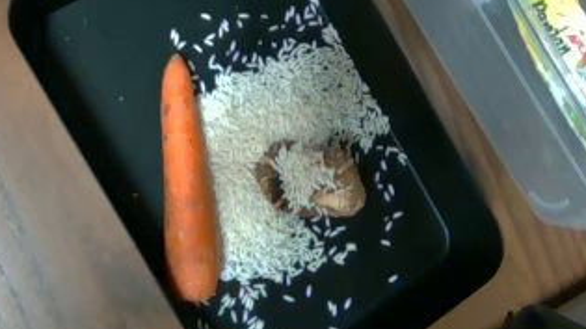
[request] I'm trying to figure out if the point at (404,97) or the carrot seen at (186,181) is closer to the camera. Which?
[reply] the carrot seen at (186,181)
[request] Which has the larger distance to the camera, the point at (380,171) or the black tray seen at (86,13)?
[reply] the point at (380,171)
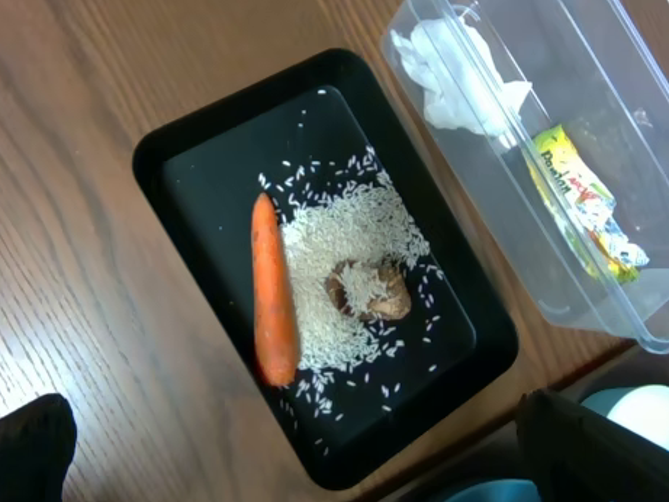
[request] Which has the larger distance to the camera, the point at (305,84) or the point at (42,376)?
[reply] the point at (305,84)
